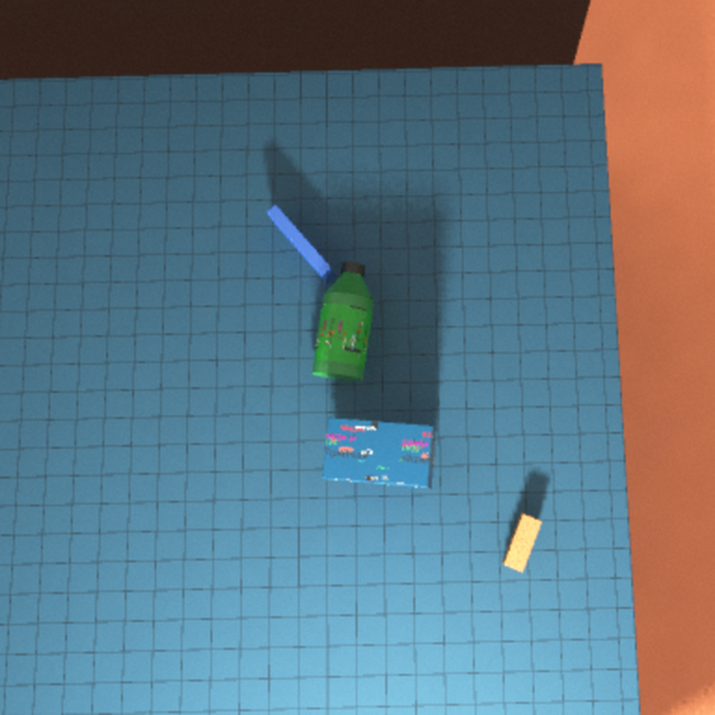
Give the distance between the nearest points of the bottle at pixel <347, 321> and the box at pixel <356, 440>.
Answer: About 5.9 cm
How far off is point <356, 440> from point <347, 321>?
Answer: About 18.8 cm
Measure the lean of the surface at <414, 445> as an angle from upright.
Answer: About 90°
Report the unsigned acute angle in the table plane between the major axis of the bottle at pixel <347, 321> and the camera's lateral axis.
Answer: About 82°
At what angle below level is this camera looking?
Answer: About 80°
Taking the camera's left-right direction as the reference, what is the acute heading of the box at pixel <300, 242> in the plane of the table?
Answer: About 50°
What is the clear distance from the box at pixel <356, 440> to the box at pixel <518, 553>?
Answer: About 11.4 cm
